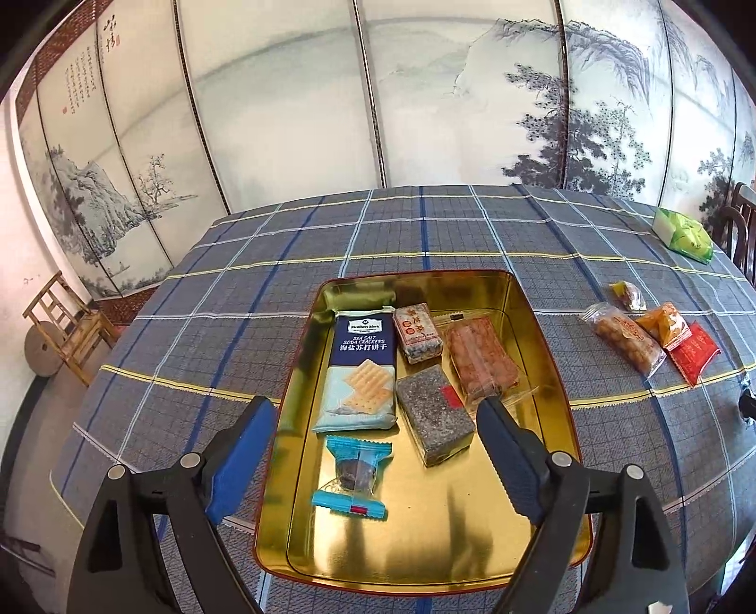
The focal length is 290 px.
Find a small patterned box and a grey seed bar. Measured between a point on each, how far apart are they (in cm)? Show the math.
Small patterned box: pixel (418, 333), depth ≈ 23.5 cm
Grey seed bar: pixel (435, 415), depth ≈ 17.8 cm
Offset in the image plane ≈ 5.1 cm
Depth offset = 23.5 - 17.8 = 5.7 cm
Straight-line distance = sqrt(offset in the image plane^2 + depth offset^2) = sqrt(5.1^2 + 5.7^2) = 7.6 cm
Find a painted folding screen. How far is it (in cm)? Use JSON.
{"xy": [378, 94], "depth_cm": 54.3}
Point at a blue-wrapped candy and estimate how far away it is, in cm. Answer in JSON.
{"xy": [352, 477], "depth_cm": 15.5}
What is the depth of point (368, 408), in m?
0.20
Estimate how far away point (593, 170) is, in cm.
57.0
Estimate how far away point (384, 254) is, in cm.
37.8
